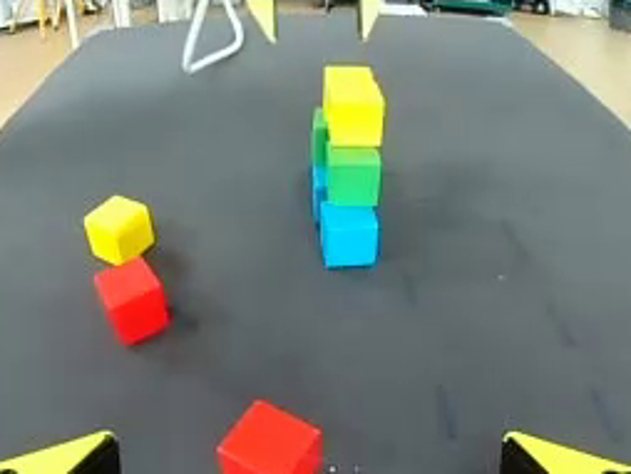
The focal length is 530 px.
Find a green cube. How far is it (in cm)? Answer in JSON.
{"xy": [354, 169], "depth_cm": 29.5}
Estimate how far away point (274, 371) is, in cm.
25.6
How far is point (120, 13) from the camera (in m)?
2.678
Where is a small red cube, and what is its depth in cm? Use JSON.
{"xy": [127, 289], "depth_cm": 25.4}
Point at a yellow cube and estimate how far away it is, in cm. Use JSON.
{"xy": [122, 224], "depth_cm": 29.8}
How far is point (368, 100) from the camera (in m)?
0.292
